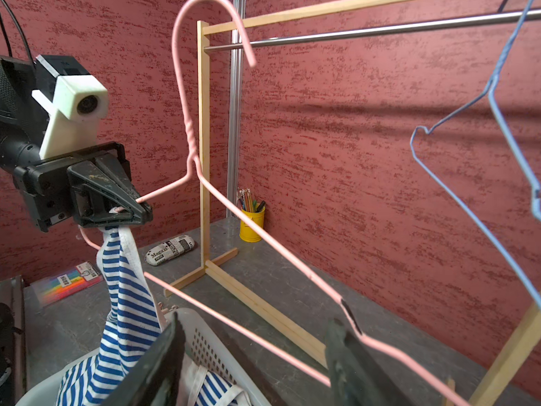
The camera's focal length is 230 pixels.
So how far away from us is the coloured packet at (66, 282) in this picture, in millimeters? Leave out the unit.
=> 578
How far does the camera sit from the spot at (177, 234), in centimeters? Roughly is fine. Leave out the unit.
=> 87
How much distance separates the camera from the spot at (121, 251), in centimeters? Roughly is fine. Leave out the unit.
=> 23
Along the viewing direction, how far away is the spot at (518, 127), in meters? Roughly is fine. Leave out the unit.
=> 0.45
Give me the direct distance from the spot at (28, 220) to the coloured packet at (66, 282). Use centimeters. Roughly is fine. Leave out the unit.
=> 19
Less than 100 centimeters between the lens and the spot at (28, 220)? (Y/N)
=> Y.
